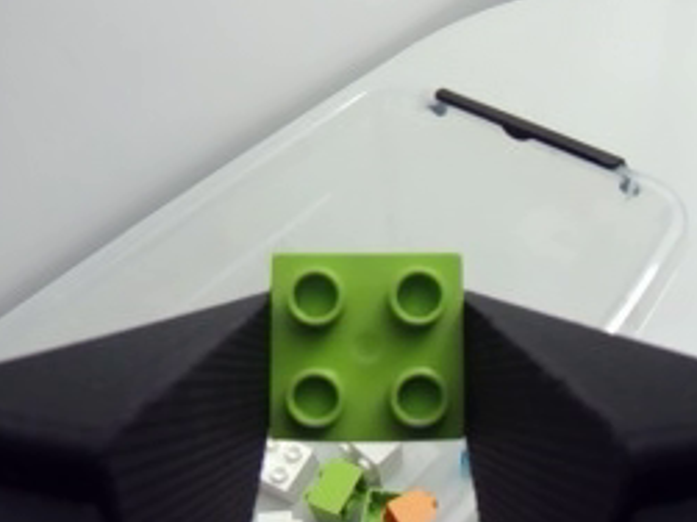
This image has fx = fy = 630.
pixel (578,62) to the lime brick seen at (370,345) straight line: 63.5 cm
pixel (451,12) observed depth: 76.4 cm
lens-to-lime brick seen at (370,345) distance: 10.0 cm
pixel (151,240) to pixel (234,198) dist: 4.6 cm
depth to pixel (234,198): 29.5 cm
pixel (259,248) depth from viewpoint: 31.6 cm
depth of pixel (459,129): 31.0 cm
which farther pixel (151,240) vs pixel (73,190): Pixel (73,190)
